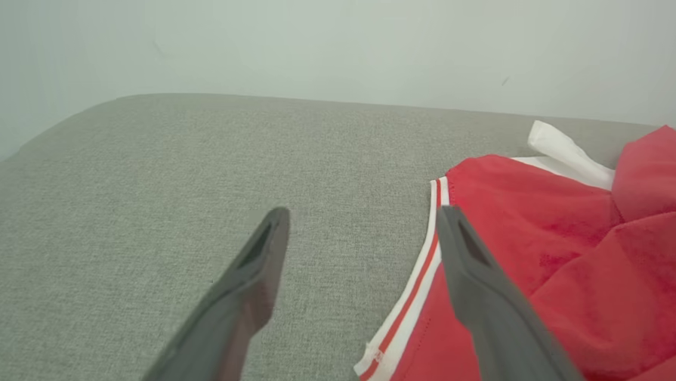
When you look at this photo, can you tell me which of the two, the spot at x=291, y=299 or the spot at x=523, y=150, is positioned farther away from the camera that took it?
a: the spot at x=523, y=150
b: the spot at x=291, y=299

a

Camera-to-spot at x=581, y=332 range?
a: 30.5 centimeters
b: 110.2 centimeters
c: 16.0 centimeters
d: 57.9 centimeters

c

Say the depth of the spot at x=94, y=346.
a: 9.8 centimeters
b: 19.0 centimeters
c: 5.1 centimeters

b

how far apart the spot at x=523, y=150 and the spot at x=71, y=146
a: 45.1 centimeters
b: 25.1 centimeters

a

